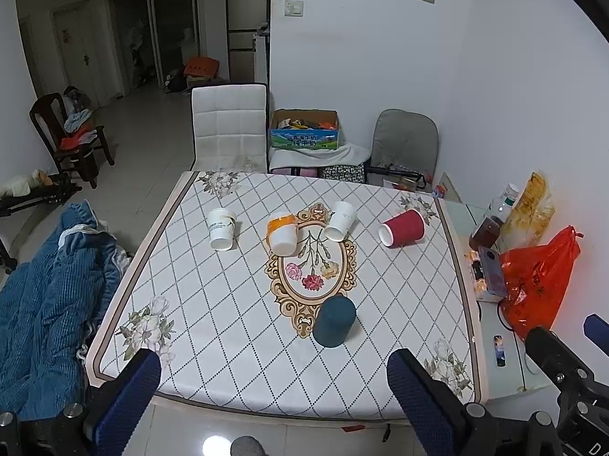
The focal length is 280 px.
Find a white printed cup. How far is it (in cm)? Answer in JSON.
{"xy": [220, 228], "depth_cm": 66.4}
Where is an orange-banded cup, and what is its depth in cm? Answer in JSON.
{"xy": [283, 234], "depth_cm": 64.6}
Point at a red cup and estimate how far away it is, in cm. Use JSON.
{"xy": [402, 228], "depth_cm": 66.7}
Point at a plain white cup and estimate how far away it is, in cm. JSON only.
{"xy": [340, 220], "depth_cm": 68.7}
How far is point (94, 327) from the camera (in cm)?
95.0
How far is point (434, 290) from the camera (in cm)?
62.9
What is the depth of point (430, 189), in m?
1.354
